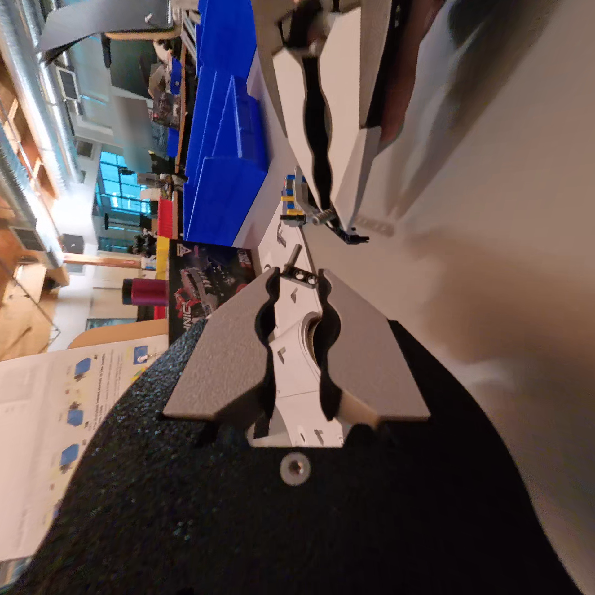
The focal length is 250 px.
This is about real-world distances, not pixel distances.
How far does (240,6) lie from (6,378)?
778 mm

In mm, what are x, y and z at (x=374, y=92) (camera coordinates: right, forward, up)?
(34, 111, 91)

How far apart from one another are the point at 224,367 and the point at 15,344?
7349 millimetres

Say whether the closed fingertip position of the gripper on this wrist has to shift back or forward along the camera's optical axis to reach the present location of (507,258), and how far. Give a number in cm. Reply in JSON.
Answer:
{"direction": "back", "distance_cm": 2.3}

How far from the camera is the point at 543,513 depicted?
0.374ft

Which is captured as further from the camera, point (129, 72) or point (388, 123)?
point (129, 72)

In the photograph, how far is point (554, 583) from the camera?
40 millimetres

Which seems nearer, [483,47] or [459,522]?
[459,522]

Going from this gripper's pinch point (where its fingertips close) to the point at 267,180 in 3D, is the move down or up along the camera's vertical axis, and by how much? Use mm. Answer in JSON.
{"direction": "up", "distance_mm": 182}

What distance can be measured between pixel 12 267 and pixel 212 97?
639.2 cm

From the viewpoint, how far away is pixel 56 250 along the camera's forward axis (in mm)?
4885

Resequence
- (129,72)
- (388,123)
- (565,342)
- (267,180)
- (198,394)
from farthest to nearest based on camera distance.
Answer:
(129,72), (267,180), (388,123), (565,342), (198,394)

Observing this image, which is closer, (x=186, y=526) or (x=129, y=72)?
(x=186, y=526)

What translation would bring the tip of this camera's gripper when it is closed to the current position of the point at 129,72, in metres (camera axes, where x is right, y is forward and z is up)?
(-3.222, 4.623, 4.287)

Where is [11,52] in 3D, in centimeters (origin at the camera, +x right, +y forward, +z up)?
(-437.9, 381.6, 374.0)

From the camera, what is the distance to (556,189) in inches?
4.52

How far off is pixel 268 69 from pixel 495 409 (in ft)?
0.755

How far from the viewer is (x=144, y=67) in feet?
13.204

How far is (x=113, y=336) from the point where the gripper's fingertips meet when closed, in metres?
0.454

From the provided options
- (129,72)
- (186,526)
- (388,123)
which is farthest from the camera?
(129,72)

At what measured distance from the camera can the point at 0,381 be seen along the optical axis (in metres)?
0.428

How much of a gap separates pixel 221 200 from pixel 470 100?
15.52 inches

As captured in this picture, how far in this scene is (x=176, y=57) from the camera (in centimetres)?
335.8

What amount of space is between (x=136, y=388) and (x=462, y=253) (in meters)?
0.171

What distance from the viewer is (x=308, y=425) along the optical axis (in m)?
0.273

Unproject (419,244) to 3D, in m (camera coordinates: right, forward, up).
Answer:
(0.085, 0.173, 0.037)

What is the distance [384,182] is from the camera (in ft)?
0.664
